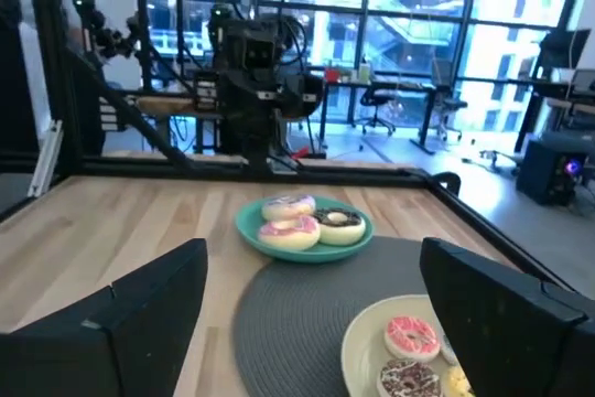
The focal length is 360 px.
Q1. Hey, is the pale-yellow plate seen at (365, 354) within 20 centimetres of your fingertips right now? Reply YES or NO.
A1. NO

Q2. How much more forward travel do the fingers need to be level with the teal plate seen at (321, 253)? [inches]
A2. 11.4 inches

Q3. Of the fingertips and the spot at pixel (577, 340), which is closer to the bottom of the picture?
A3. the spot at pixel (577, 340)

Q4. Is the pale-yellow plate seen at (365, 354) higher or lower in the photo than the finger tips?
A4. lower

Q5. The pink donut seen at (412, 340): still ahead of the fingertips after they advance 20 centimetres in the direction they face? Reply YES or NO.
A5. NO

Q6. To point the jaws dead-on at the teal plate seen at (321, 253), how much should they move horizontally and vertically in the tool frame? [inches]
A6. 1.1 inches to the right, 6.4 inches down

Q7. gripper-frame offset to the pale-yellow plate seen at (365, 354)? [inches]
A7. 2.2 inches to the right, 7.3 inches down, 6.0 inches forward

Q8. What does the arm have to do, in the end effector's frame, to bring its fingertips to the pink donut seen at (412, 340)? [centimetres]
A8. 10.0 centimetres to the right, 17.8 centimetres down, 16.0 centimetres forward

